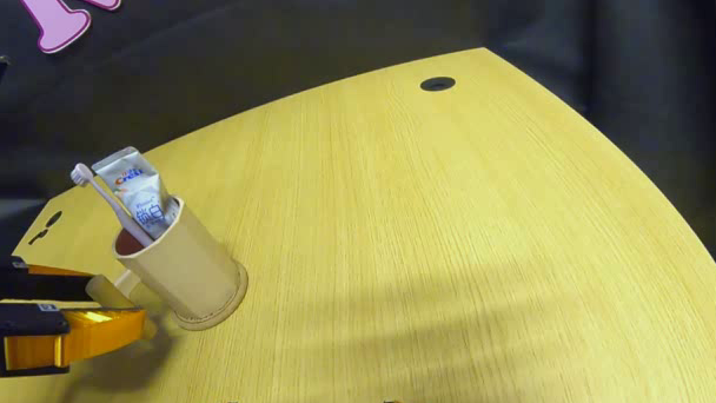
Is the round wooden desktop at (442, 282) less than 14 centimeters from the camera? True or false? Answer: false
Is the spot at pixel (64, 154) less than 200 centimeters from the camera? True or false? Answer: true
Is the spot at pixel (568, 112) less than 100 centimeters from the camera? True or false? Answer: true
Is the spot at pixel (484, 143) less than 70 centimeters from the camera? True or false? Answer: true
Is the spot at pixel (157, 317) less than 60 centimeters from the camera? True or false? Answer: true
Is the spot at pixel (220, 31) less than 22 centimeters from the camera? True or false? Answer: false
